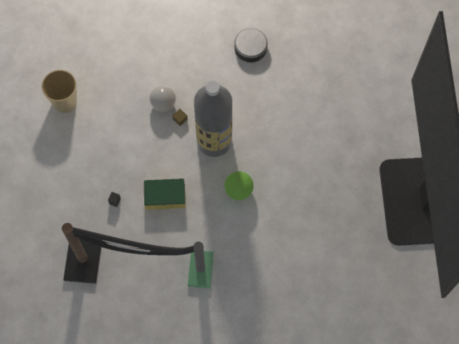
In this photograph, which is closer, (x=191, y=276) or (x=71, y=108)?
(x=191, y=276)

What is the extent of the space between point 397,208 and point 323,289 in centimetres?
27.0

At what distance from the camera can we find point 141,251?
220.5 cm

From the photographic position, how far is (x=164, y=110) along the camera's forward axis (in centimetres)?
242.9

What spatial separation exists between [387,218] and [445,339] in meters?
0.312

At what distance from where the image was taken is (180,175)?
240.6cm

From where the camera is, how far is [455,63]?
99.03 inches

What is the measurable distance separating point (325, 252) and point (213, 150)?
36.7 cm

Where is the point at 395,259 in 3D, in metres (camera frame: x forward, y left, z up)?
(2.334, -0.396, -0.208)

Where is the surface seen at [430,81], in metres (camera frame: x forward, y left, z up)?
(2.163, -0.444, 0.200)

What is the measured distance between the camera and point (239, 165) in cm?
241.5

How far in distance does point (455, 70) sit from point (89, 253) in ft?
3.390

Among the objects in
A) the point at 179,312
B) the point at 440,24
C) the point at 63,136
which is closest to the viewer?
the point at 440,24

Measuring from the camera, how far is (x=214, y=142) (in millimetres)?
2333

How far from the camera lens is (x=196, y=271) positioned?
7.567 feet

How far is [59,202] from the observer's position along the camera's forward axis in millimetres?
2381

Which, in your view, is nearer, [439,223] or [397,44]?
[439,223]
